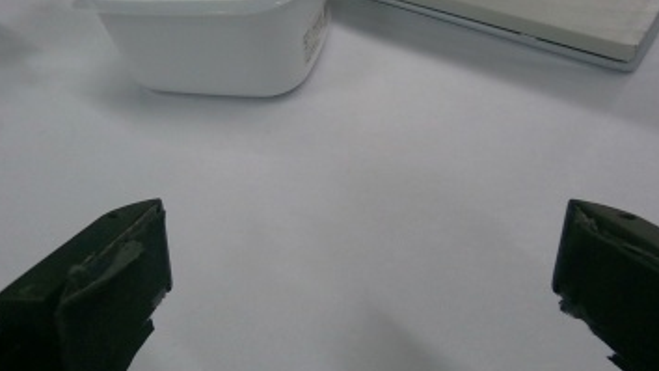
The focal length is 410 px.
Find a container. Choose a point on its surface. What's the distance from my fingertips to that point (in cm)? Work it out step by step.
Where the fingertips would meet: at (357, 213), depth ≈ 11.2 cm
Container: at (211, 30), depth ≈ 20.4 cm
Ahead = object depth - fingertip depth = 20.4 - 11.2 = 9.2 cm
Right of the fingertips ≈ -6.6 cm
Down from the fingertips ≈ -8.7 cm
Distance = sqrt(ahead^2 + right^2 + down^2) = sqrt(9.2^2 + (-6.6)^2 + (-8.7)^2) = 14.3 cm
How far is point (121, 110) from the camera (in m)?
0.243
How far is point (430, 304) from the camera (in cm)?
15.2
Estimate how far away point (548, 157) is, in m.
0.193
